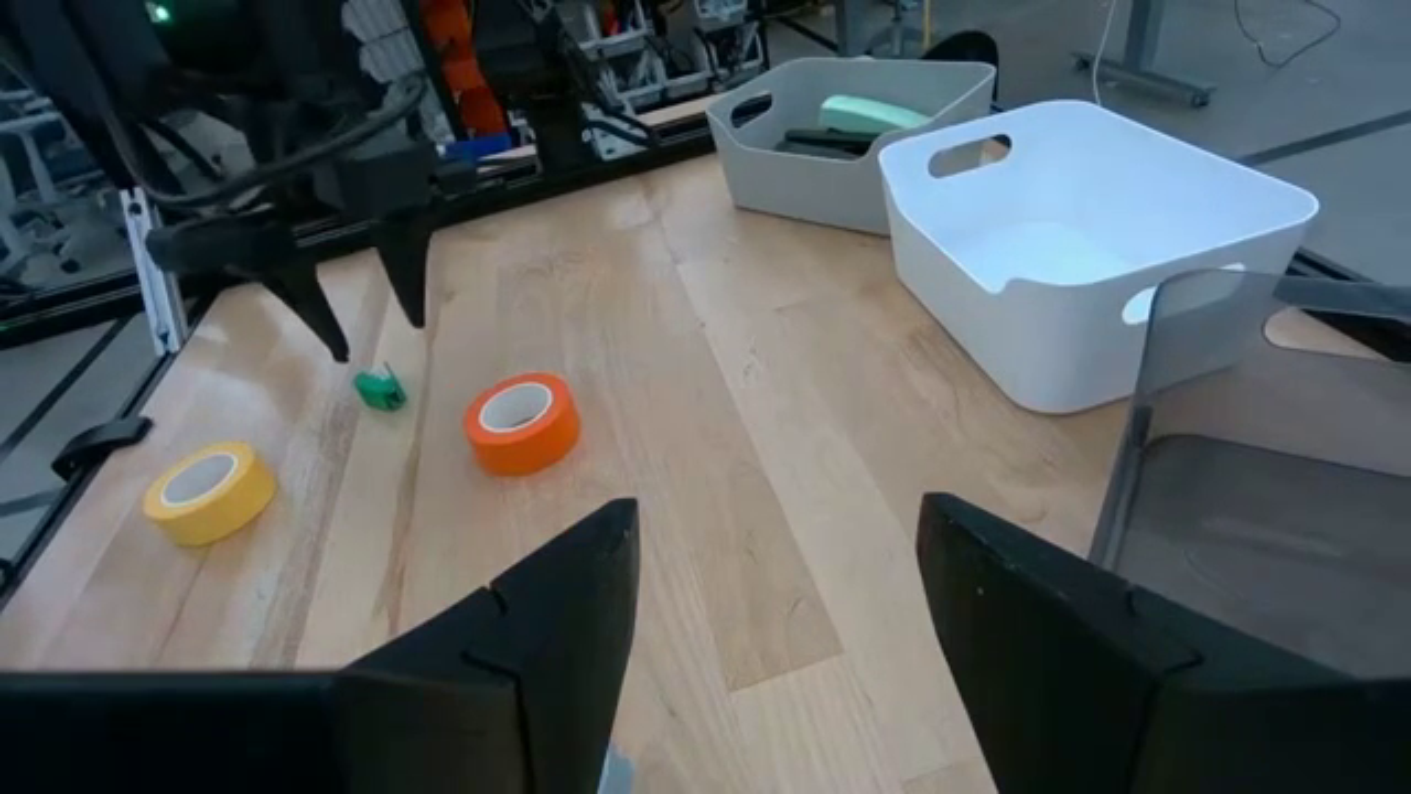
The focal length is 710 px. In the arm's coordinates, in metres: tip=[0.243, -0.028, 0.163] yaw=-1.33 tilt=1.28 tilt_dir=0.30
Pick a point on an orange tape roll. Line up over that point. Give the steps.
Orange tape roll: pixel (521, 417)
Where the gripper would land: below the image
Offset right in the image ≈ -0.150 m
Offset up in the image ≈ 0.242 m
Image right, in the arm's axes = (cos(yaw), sin(yaw)) = (cos(-1.33), sin(-1.33)) = (0.238, -0.971)
Image up, in the arm's axes = (-sin(yaw), cos(yaw)) = (0.971, 0.238)
Move = offset right · image right + offset up · image up = -0.150 · (0.238, -0.971) + 0.242 · (0.971, 0.238) = (0.199, 0.203) m
Goal = tip + move = (0.243, -0.028) + (0.199, 0.203) = (0.442, 0.175) m
Distance to move = √(0.199² + 0.203²) = 0.284 m
Already lined up (within 0.02 m)? 0.284 ≥ 0.02, so no
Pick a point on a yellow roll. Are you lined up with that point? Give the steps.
Yellow roll: pixel (212, 492)
Where the gripper would land: below the image
Offset right in the image ≈ -0.318 m
Offset up in the image ≈ 0.202 m
Image right, in the arm's axes = (cos(yaw), sin(yaw)) = (cos(-1.33), sin(-1.33)) = (0.238, -0.971)
Image up, in the arm's axes = (-sin(yaw), cos(yaw)) = (0.971, 0.238)
Move = offset right · image right + offset up · image up = -0.318 · (0.238, -0.971) + 0.202 · (0.971, 0.238) = (0.120, 0.357) m
Goal = tip + move = (0.243, -0.028) + (0.120, 0.357) = (0.363, 0.329) m
Distance to move = √(0.120² + 0.357²) = 0.377 m
Lined up (within 0.02 m)? 0.377 ≥ 0.02, so no
